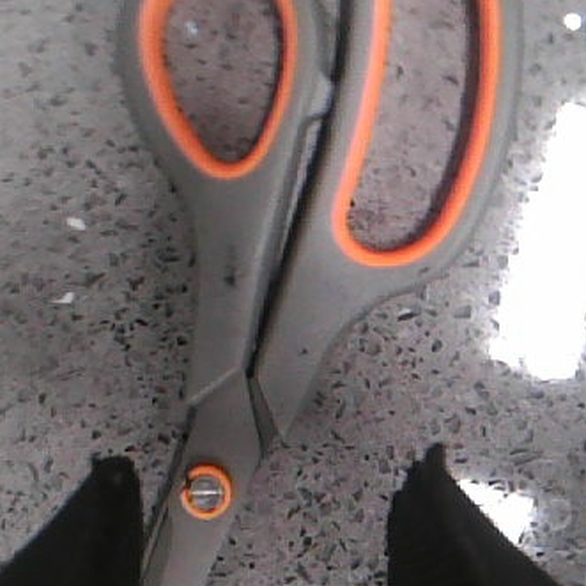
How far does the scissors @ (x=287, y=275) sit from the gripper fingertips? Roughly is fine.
6 centimetres
